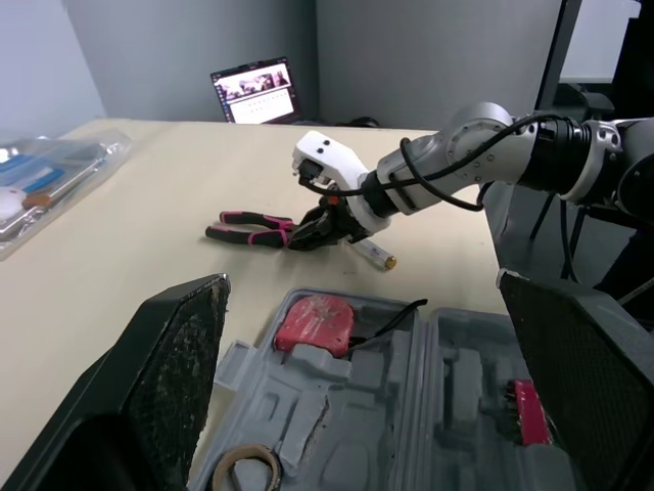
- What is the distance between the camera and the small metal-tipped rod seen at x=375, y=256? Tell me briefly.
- 41.8 cm from the camera.
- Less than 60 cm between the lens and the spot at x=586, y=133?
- yes
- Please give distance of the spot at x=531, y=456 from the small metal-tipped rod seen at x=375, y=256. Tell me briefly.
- Around 22.7 cm.
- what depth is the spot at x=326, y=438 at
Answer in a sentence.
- It's roughly 25.8 cm from the lens.
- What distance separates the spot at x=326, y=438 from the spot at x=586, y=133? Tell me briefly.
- roughly 28.5 cm
